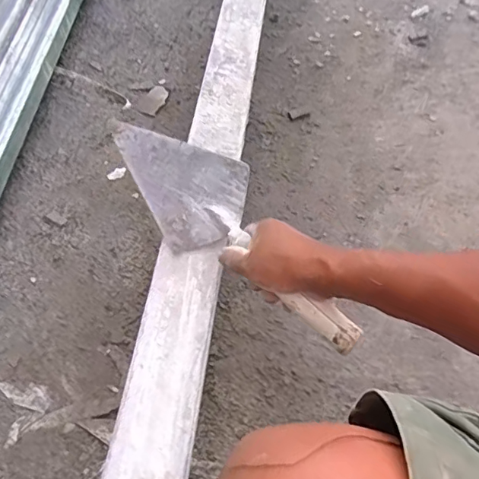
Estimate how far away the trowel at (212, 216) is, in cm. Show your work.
Opposite edges: (110, 121), (352, 347)
Actual span ≈ 37.6 cm
Apparent span = √((352 − 110)² + (347 − 121)²) = 331 px
Focal length ≈ 500 px
Distance from the camera = focal length × actual span / apparent span = 500 × 37.6 / 331 = 56.8 cm
